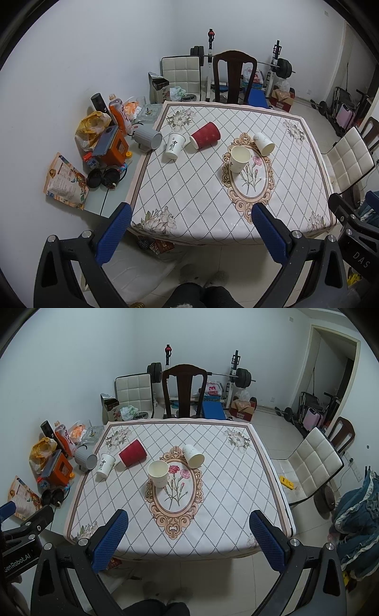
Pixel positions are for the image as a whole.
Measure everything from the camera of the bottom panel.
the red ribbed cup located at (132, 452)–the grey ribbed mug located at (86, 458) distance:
22.8 centimeters
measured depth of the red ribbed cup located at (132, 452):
57.8 centimeters
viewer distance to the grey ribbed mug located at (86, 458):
53.8 centimeters
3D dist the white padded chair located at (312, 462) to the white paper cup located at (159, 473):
111.2 centimeters
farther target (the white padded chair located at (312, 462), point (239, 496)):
The white padded chair located at (312, 462)
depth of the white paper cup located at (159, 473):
49.5 centimeters
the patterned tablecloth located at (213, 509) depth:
50.9 centimeters
